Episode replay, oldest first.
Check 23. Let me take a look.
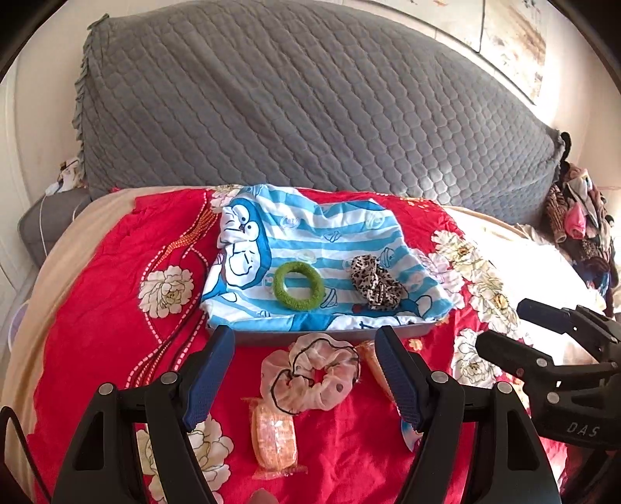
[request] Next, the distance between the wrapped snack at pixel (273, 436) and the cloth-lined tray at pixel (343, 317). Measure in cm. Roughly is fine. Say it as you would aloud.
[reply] Sixteen centimetres
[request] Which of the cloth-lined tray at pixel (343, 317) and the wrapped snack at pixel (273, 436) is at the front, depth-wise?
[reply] The wrapped snack
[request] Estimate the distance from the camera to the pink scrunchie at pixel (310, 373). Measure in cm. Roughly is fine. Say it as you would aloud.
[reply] Twenty-three centimetres
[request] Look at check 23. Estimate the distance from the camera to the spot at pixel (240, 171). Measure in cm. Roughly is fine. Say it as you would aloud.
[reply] Fifty-nine centimetres
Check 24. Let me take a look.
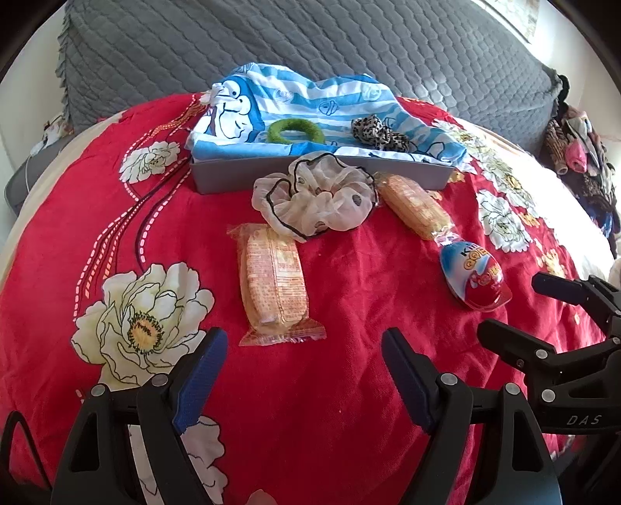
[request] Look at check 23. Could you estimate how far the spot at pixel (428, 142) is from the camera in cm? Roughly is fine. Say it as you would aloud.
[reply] Sixty centimetres
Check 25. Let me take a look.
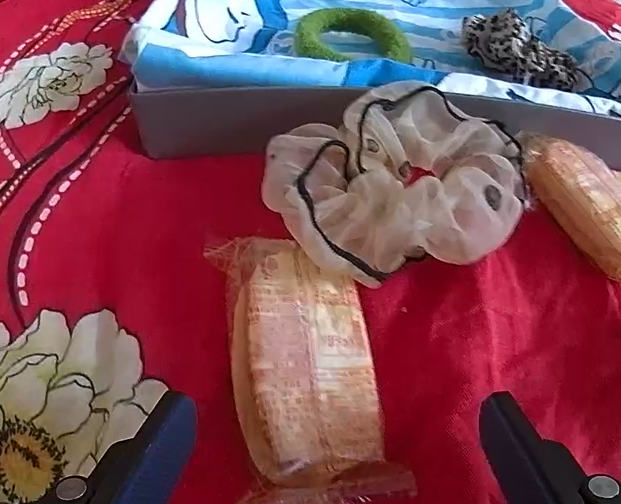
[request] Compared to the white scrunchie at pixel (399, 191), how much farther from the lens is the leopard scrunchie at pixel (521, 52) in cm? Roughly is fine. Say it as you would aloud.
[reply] Eight centimetres
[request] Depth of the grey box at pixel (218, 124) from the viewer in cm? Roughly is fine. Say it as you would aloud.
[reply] Nineteen centimetres
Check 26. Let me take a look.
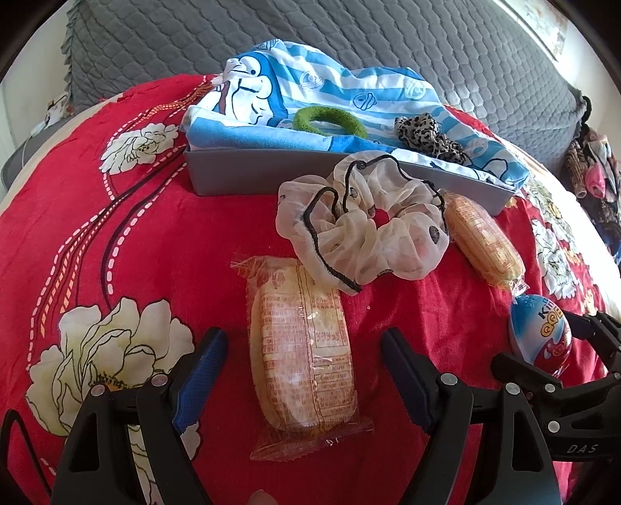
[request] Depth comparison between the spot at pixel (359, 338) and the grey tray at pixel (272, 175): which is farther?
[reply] The grey tray at pixel (272, 175)
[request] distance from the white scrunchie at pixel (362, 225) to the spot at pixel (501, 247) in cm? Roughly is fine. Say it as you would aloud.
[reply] Twelve centimetres
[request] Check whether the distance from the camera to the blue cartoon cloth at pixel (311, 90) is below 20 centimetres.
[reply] No
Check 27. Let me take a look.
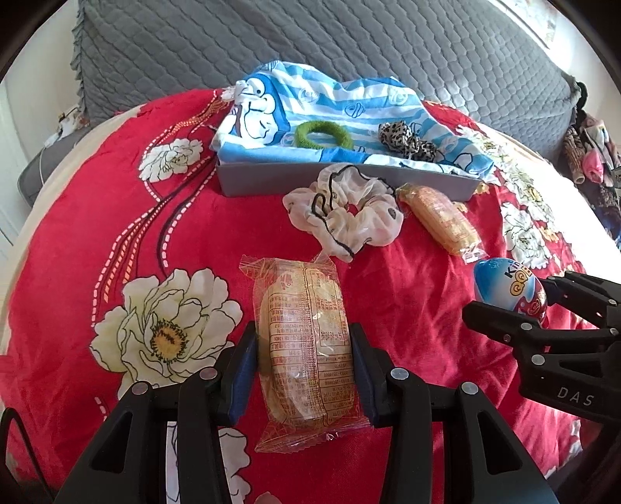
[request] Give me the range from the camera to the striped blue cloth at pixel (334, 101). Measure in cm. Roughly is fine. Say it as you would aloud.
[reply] Thirty-two centimetres
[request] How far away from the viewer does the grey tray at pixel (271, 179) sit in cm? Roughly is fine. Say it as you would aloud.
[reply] Twenty-two centimetres
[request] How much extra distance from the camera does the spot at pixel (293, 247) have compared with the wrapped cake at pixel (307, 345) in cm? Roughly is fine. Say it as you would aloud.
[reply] Ten centimetres
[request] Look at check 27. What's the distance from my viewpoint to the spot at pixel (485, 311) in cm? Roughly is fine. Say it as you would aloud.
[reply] Eleven centimetres
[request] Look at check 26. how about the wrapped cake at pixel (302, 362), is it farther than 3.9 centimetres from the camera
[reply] Yes
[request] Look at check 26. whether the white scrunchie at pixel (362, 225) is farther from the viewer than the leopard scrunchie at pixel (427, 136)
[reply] No
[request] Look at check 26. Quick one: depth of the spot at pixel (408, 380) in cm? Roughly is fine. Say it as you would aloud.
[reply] Eight centimetres
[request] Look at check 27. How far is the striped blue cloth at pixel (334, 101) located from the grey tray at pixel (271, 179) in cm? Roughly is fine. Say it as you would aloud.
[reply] Twenty-three centimetres
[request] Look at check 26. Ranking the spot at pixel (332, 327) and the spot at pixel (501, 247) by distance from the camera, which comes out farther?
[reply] The spot at pixel (501, 247)
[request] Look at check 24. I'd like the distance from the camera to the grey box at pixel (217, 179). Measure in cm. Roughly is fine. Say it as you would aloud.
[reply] Twenty-one centimetres
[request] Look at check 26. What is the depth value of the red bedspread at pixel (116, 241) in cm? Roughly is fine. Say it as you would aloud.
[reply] Twelve centimetres
